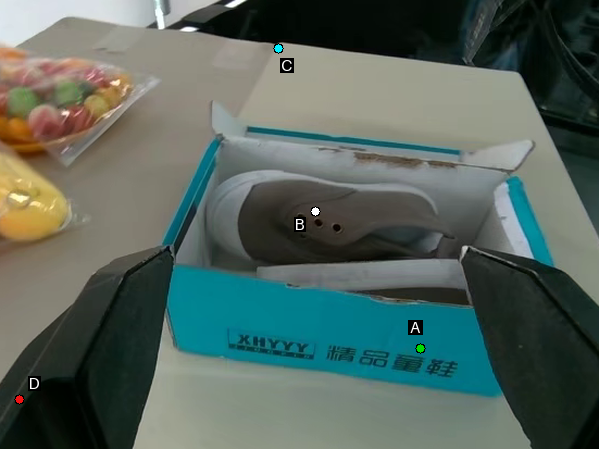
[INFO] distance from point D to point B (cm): 21
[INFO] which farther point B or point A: point B
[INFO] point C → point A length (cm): 54
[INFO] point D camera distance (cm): 5
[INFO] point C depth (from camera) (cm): 64
